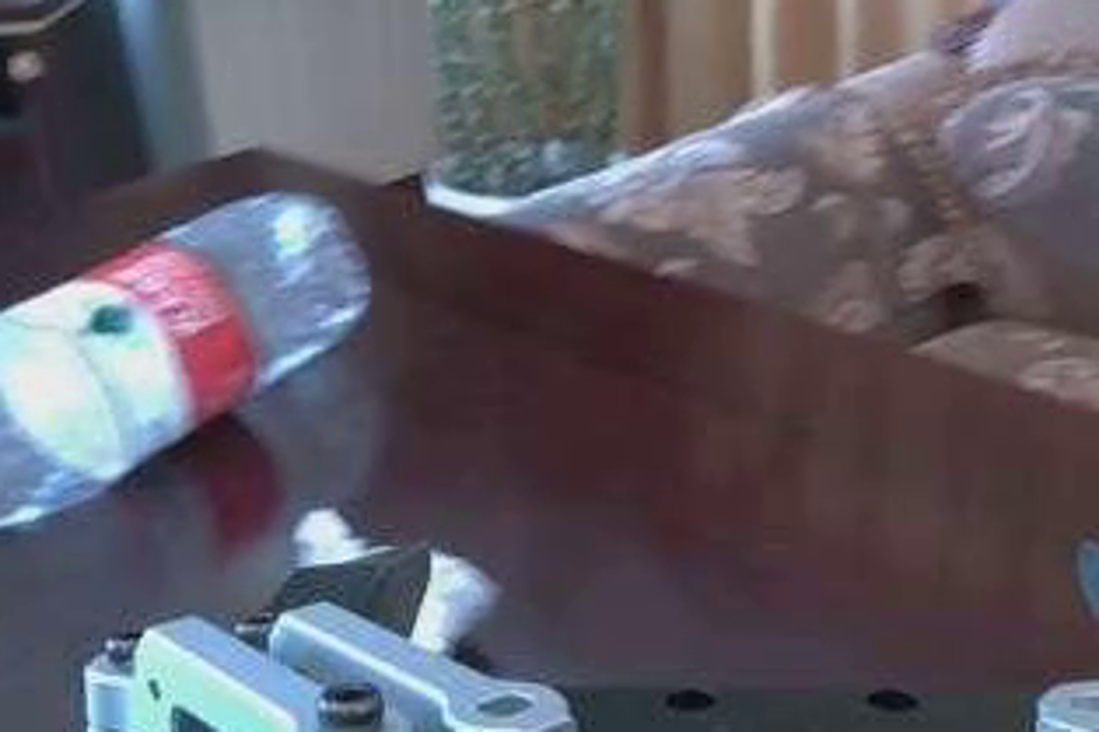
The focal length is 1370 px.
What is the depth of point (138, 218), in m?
0.692
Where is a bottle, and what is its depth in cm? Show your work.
Pixel: (82, 390)
Opposite edges: (12, 304), (104, 489)
Size in the image = sqrt((104 - 12)^2 + (489 - 304)^2) = 207 px
Actual size ≈ 6.5 cm
Distance = focal length * actual size / size in the image = 1370 * 6.5 / 207 = 43.0 cm
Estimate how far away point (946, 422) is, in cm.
46.5
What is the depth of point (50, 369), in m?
0.421
